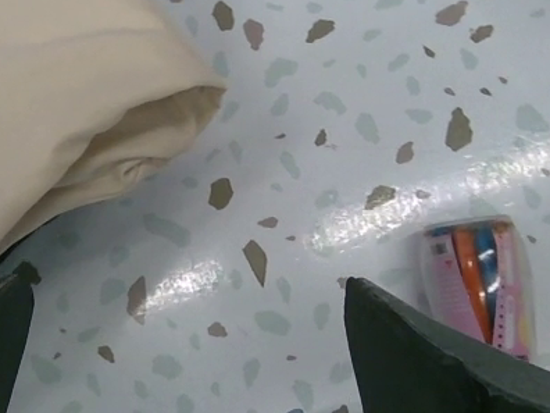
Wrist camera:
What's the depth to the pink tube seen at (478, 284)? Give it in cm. About 26.5cm
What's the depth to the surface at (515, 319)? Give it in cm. About 26.5cm
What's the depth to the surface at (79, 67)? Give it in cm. About 19.0cm
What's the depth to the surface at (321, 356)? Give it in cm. About 30.6cm
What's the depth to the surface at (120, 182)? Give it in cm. About 21.4cm
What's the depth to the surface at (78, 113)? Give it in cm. About 18.4cm
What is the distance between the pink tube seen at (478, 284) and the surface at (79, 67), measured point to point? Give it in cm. About 20.2cm
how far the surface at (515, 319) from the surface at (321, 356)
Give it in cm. About 10.0cm
